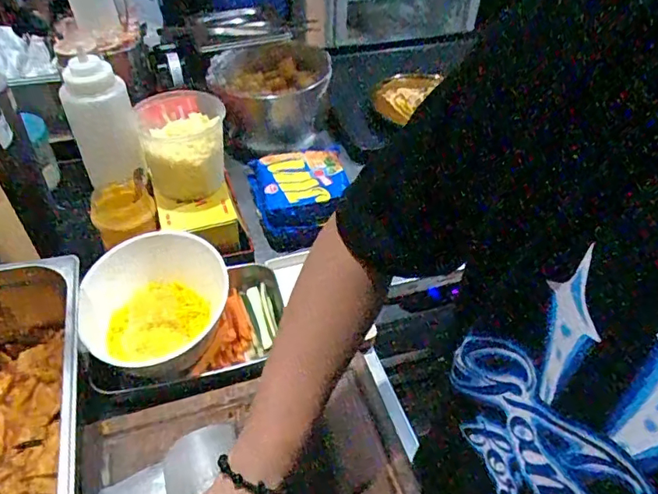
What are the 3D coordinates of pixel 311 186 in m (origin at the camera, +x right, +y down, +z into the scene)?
(-0.026, -0.088, 0.756)

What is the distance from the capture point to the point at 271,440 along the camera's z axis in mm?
385

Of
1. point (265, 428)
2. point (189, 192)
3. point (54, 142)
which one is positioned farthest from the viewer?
point (54, 142)

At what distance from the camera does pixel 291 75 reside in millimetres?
934

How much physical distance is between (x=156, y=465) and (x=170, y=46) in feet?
2.394

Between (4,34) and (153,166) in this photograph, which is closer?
(153,166)

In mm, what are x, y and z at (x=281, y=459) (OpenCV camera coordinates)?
(-35, 155, 377)

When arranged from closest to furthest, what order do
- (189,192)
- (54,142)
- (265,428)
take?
(265,428), (189,192), (54,142)

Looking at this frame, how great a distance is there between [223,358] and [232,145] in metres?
0.387

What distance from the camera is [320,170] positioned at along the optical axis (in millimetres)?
793

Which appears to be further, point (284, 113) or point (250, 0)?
point (250, 0)

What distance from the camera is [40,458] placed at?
1.584 feet

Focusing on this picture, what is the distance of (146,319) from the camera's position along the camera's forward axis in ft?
2.001

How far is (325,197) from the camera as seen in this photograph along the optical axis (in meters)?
0.735

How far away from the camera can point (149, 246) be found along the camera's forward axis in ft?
2.008

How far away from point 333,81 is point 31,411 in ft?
2.172

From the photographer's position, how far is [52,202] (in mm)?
772

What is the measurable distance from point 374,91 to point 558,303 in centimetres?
76.0

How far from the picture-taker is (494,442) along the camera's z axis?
34.4 cm

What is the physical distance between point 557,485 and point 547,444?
20mm

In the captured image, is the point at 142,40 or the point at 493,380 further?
the point at 142,40

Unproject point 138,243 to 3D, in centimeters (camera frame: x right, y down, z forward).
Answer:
(-22.8, -0.4, 60.7)

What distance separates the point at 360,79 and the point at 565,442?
0.776 meters
